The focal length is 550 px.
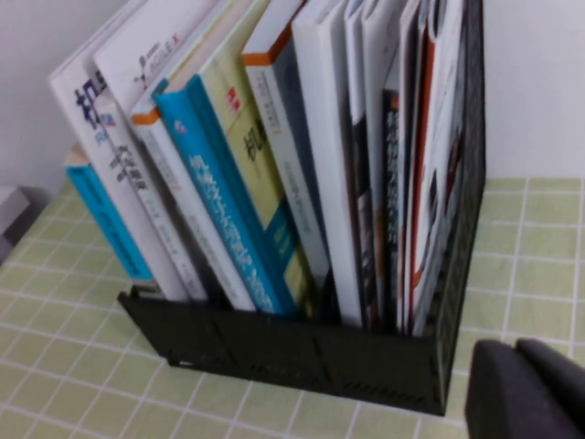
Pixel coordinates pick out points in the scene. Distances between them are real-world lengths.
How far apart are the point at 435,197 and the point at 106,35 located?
224 millimetres

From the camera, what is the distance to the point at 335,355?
386 millimetres

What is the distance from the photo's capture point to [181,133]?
0.951ft

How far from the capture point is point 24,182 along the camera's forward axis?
2.761 ft

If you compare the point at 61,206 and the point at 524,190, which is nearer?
the point at 524,190

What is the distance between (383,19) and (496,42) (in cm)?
24.3

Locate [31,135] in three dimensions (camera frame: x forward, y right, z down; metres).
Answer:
(0.756, -0.344, -0.124)

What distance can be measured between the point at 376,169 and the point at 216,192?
0.301 feet

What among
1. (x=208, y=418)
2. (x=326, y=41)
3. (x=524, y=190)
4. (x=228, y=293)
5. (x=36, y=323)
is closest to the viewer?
(x=326, y=41)

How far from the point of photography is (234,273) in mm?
369

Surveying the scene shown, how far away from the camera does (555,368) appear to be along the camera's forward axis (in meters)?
0.097

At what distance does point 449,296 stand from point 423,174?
5.57 inches

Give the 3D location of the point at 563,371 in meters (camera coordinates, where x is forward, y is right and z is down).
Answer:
(0.096, 0.048, 0.025)

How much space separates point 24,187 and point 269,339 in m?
0.613

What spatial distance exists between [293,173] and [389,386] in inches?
6.67

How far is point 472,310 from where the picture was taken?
1.500 feet

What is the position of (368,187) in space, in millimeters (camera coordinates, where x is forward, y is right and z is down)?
(305, 46, -22)

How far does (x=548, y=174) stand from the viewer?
1.737 ft

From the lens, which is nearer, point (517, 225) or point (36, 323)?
point (517, 225)

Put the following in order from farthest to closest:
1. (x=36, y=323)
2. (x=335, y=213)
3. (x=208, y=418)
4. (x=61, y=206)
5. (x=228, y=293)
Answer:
(x=61, y=206) > (x=36, y=323) > (x=208, y=418) > (x=228, y=293) > (x=335, y=213)

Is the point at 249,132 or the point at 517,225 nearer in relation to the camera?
the point at 249,132

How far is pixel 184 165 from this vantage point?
1.009ft

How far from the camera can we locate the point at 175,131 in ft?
0.949
